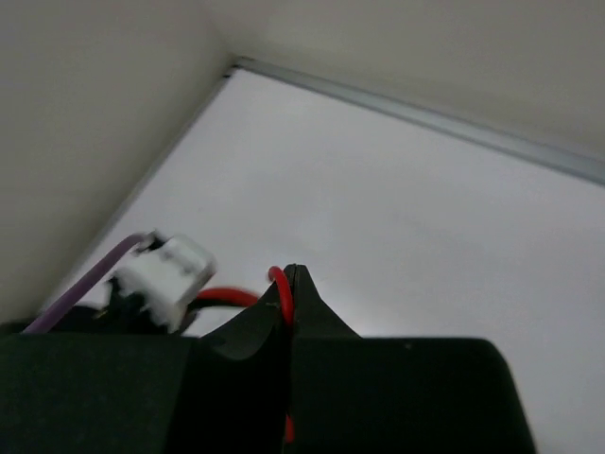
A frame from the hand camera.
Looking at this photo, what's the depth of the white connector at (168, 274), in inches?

That's 11.1 inches.

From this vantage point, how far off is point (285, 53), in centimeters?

I'd estimate 67.4 centimeters.

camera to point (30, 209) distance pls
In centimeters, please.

It's about 62.6 centimeters away.

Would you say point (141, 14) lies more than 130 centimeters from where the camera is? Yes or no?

No

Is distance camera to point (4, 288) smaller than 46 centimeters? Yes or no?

No

